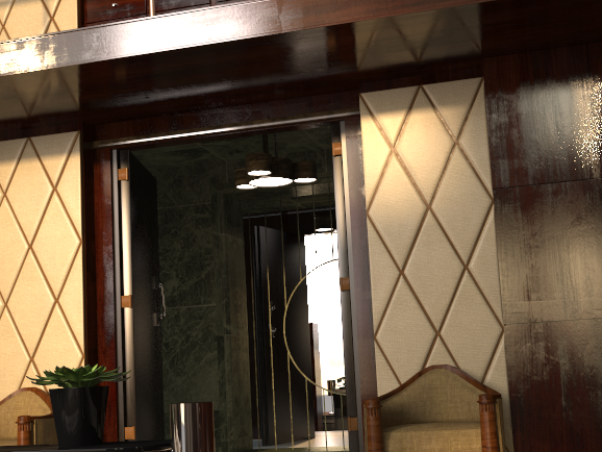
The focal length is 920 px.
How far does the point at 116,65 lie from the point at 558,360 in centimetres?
232

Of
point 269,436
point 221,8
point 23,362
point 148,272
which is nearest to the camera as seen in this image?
point 221,8

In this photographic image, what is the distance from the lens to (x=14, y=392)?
15.2 ft

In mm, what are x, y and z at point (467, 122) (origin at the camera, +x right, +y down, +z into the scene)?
(773, -481, 4303)

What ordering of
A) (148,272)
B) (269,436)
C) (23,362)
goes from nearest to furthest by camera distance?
(23,362)
(148,272)
(269,436)

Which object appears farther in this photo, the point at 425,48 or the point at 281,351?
the point at 281,351

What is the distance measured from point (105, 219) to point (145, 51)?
3.98ft

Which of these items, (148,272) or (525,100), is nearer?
(525,100)

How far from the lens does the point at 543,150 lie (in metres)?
4.09

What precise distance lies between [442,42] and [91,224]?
2077 mm

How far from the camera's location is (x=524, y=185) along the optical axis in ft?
13.5

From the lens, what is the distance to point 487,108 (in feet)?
13.8

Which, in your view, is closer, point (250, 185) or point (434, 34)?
point (434, 34)

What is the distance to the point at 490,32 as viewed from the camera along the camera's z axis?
3.92 meters

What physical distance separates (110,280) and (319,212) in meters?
2.00

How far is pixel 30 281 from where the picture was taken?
481 cm

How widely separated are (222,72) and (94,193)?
1.14 meters

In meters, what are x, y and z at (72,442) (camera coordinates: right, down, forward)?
(-0.56, 0.53, 2.27)

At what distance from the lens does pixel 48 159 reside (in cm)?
488

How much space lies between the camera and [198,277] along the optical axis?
6280 mm

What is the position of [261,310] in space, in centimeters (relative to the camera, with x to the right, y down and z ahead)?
(-27, 60, 646)

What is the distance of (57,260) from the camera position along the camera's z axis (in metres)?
4.78

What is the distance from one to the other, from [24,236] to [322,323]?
225cm
